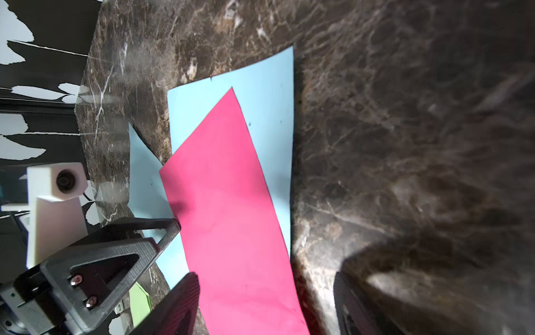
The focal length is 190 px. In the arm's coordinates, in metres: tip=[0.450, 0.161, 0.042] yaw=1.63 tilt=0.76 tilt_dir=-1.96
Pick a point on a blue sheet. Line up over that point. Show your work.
Blue sheet: at (260, 83)
Going straight down, the gripper lands at: (292, 257)
Error right in the image ≈ -0.021 m
Error up in the image ≈ 0.095 m
Image right, in the arm's axes = (cos(yaw), sin(yaw)) = (cos(1.63), sin(1.63)) = (-0.059, 0.998)
Image up, in the arm's axes = (-sin(yaw), cos(yaw)) = (-0.998, -0.059)
Move = error right · image right + error up · image up = -0.021 · (-0.059, 0.998) + 0.095 · (-0.998, -0.059) = (-0.094, -0.027) m
Target = tip + move = (0.450, 0.161) + (-0.094, -0.027) = (0.356, 0.134) m
Length of the move = √((-0.094)² + (-0.027)²) = 0.098 m
Already lined up (within 0.02 m)? 0.098 ≥ 0.02, so no
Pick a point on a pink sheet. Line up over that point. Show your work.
Pink sheet: at (212, 176)
Going straight down, the gripper lands at: (292, 257)
Error right in the image ≈ -0.075 m
Error up in the image ≈ 0.036 m
Image right, in the arm's axes = (cos(yaw), sin(yaw)) = (cos(1.63), sin(1.63)) = (-0.059, 0.998)
Image up, in the arm's axes = (-sin(yaw), cos(yaw)) = (-0.998, -0.059)
Move = error right · image right + error up · image up = -0.075 · (-0.059, 0.998) + 0.036 · (-0.998, -0.059) = (-0.032, -0.077) m
Target = tip + move = (0.450, 0.161) + (-0.032, -0.077) = (0.418, 0.084) m
Length of the move = √((-0.032)² + (-0.077)²) = 0.083 m
Already lined up (within 0.02 m)? 0.083 ≥ 0.02, so no
